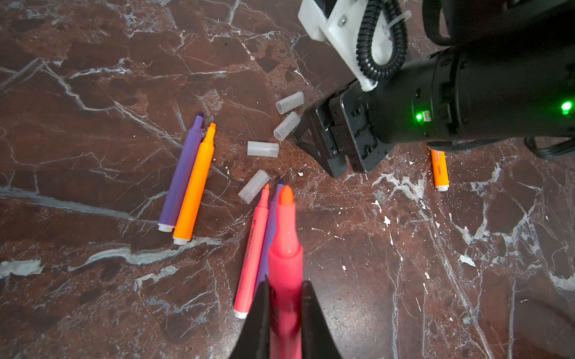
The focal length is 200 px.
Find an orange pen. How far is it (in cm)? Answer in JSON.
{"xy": [192, 198], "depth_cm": 20.0}
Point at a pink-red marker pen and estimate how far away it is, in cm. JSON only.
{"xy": [286, 251], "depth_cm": 7.4}
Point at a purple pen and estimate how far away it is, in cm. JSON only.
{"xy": [174, 198], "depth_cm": 19.5}
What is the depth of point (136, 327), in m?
0.177
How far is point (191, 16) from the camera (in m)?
0.262
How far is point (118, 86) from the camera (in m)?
0.220
